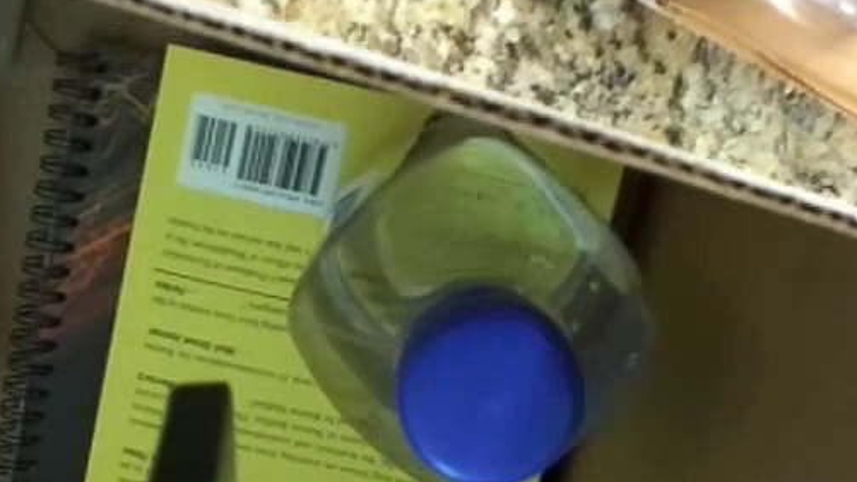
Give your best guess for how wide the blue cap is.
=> 3.1 centimetres
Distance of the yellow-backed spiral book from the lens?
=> 38.5 centimetres
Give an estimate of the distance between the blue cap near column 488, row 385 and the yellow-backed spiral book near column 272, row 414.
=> 19.5 centimetres
